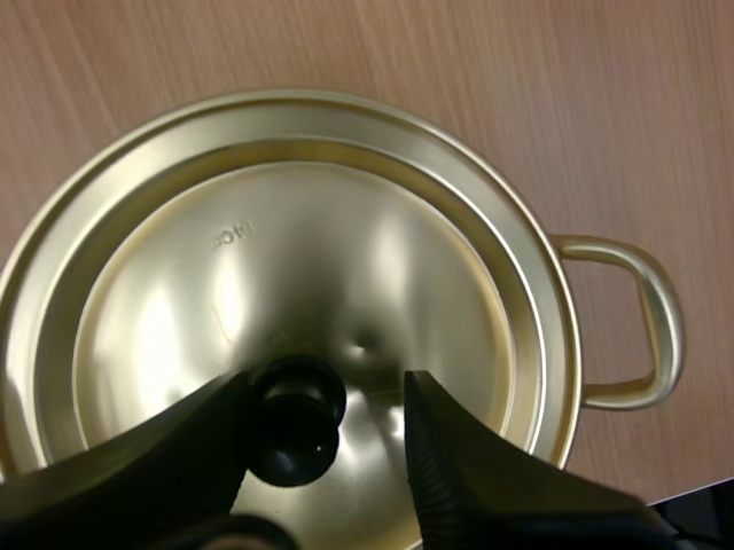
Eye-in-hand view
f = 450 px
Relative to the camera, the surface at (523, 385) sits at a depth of 5.5 inches.
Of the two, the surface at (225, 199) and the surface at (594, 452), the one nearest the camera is the surface at (225, 199).
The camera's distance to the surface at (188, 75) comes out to 7.3 inches.
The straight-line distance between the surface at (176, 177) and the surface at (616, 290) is 7.8 inches.
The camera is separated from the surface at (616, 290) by 8.5 inches.
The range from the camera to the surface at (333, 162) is 5.4 inches.
